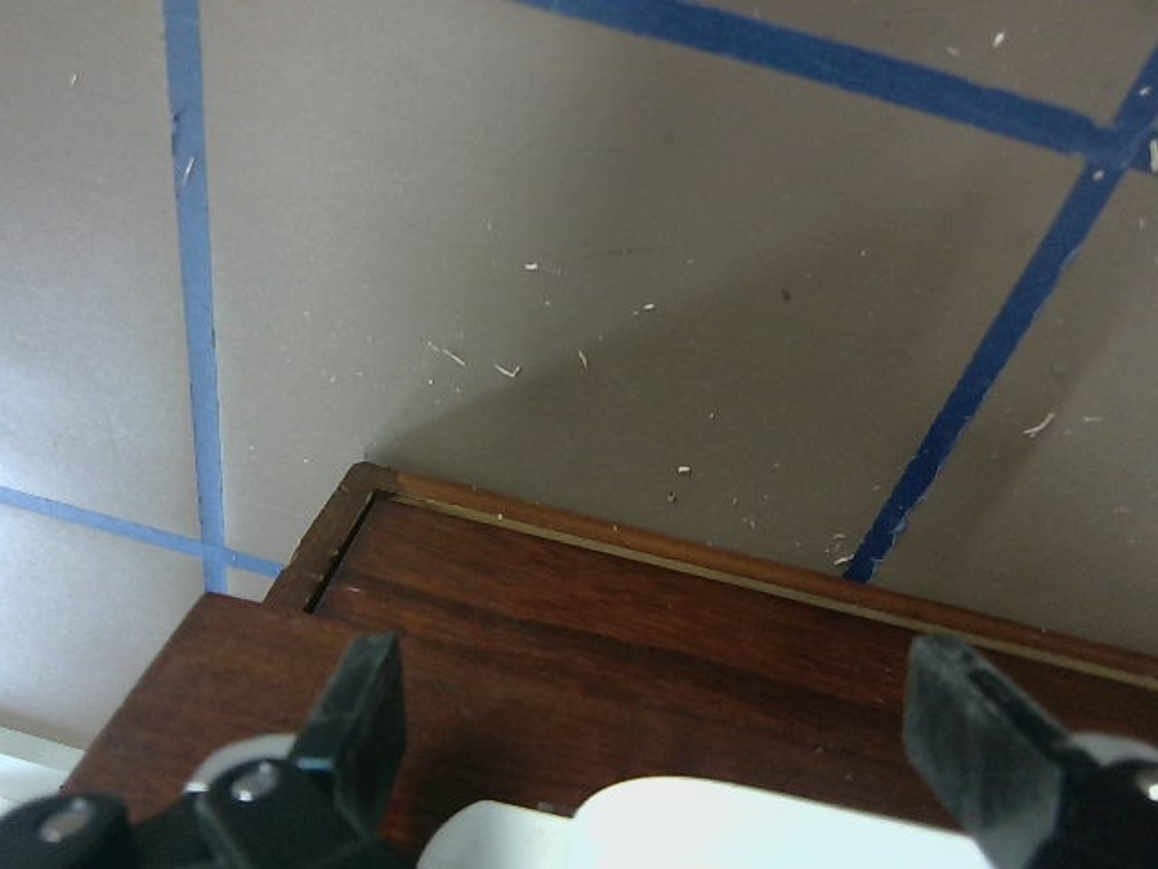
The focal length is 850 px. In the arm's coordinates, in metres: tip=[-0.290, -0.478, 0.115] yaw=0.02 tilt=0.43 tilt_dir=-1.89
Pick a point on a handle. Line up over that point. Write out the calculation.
Handle: at (724, 826)
Where the gripper would land: (695, 342)
Offset right in the image: about 0.017 m
Offset up in the image: about -0.053 m
Image right, in the arm's axes = (cos(yaw), sin(yaw)) = (cos(0.02), sin(0.02)) = (1.000, 0.020)
Image up, in the arm's axes = (-sin(yaw), cos(yaw)) = (-0.020, 1.000)
Move = offset right * image right + offset up * image up = 0.017 * (1.000, 0.020) + (-0.053) * (-0.020, 1.000) = (0.018, -0.053) m
Goal = tip + move = (-0.290, -0.478) + (0.018, -0.053) = (-0.272, -0.531) m
Length of the move = sqrt(0.018^2 + (-0.053)^2) = 0.056 m
Already lined up (within 0.02 m)? 0.056 >= 0.02, so no
